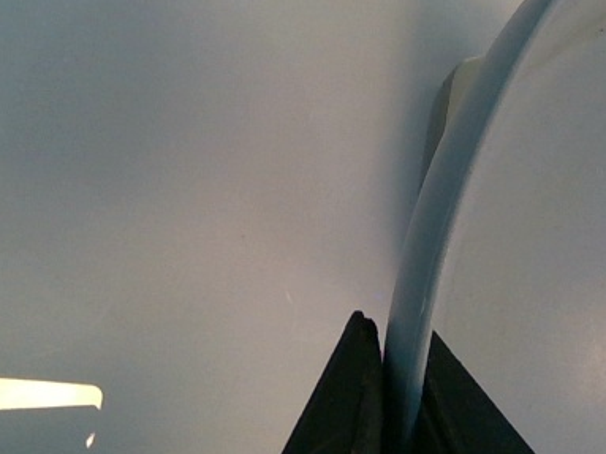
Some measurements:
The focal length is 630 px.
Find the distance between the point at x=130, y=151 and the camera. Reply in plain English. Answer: From where the picture was taken, the point at x=130, y=151 is about 15.2 in away.
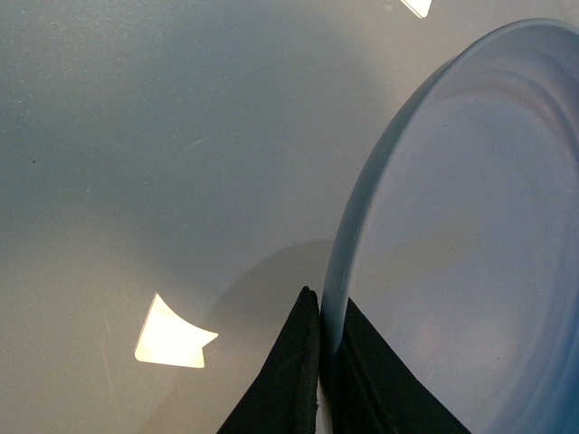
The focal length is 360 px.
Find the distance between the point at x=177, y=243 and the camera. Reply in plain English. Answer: From where the picture was taken, the point at x=177, y=243 is about 7.5 in away.
